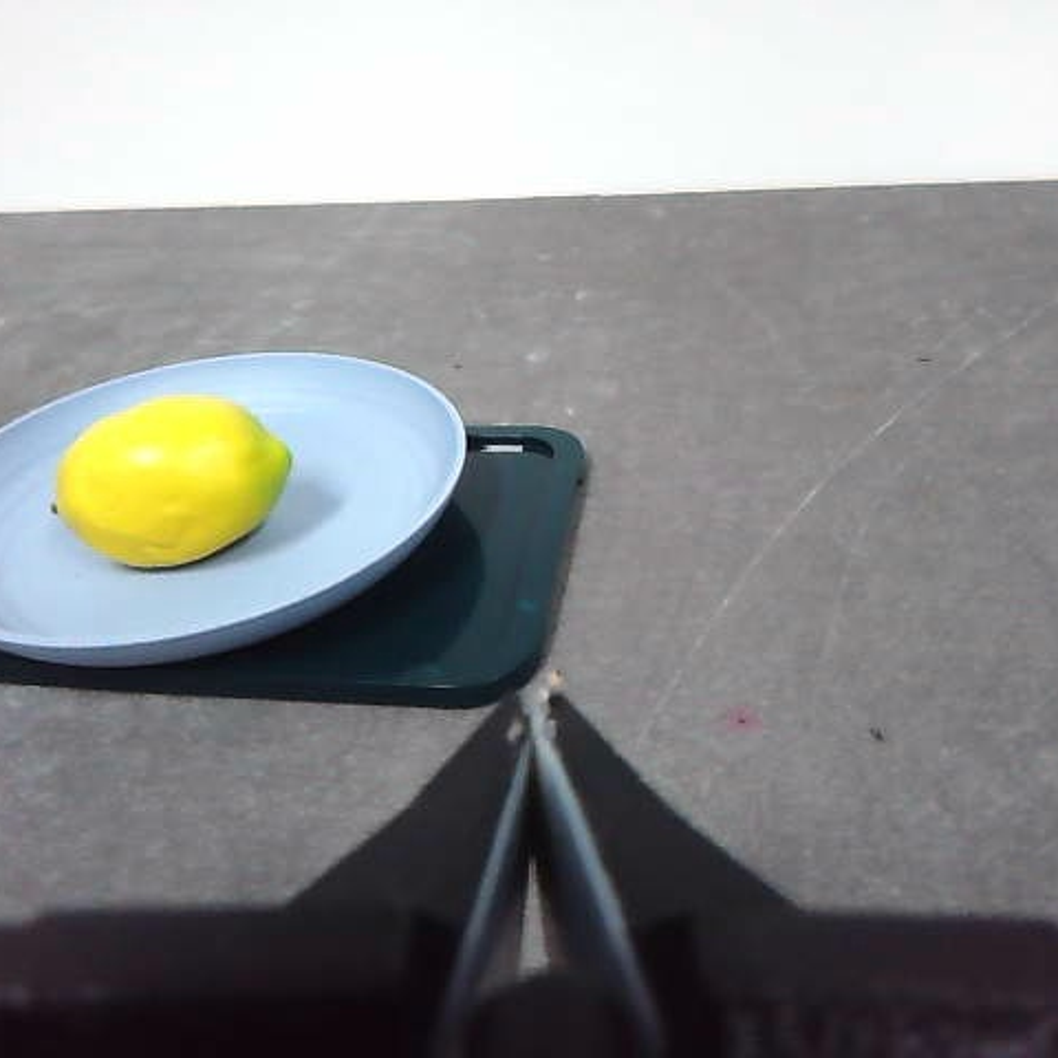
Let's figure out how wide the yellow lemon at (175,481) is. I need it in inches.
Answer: 3
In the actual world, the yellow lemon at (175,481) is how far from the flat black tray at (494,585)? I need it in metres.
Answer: 0.11
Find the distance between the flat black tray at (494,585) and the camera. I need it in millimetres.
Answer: 340
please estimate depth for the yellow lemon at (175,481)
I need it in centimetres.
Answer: 33
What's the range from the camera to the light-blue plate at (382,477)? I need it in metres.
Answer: 0.39
